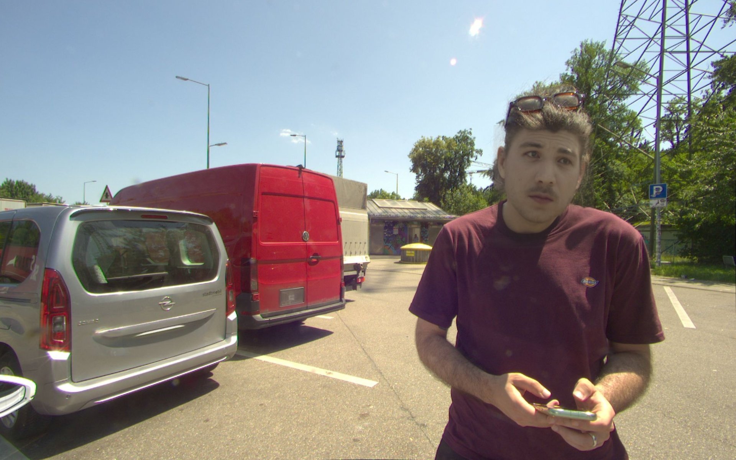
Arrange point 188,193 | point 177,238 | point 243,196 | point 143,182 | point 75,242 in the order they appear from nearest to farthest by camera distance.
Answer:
point 75,242, point 177,238, point 243,196, point 188,193, point 143,182

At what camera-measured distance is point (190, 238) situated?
3651mm

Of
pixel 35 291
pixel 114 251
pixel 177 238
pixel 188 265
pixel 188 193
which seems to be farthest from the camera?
pixel 188 193

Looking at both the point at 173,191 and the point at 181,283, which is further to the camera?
the point at 173,191

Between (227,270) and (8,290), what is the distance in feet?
5.53

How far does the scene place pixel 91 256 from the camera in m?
3.02

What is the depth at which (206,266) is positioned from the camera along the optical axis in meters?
3.91

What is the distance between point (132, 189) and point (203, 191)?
2559 mm

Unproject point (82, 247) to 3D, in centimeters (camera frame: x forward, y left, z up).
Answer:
(287, 218, -7)

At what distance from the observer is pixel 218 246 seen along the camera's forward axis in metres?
3.83

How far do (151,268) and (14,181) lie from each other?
8829 cm

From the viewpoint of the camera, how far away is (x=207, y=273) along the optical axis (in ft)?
12.3

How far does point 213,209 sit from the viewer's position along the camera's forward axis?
5.39 meters

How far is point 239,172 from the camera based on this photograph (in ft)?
17.0

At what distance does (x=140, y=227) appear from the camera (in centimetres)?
328

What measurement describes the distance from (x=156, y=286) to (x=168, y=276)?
123 millimetres

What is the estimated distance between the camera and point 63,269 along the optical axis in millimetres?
2741

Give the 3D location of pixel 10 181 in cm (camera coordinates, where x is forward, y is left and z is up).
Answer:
(6635, 6307, 944)

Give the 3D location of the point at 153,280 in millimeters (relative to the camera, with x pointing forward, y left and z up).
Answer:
(3198, 1829, -352)

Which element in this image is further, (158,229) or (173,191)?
(173,191)

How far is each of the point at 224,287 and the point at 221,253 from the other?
35cm

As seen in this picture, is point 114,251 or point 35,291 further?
point 114,251

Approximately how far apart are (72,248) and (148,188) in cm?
428
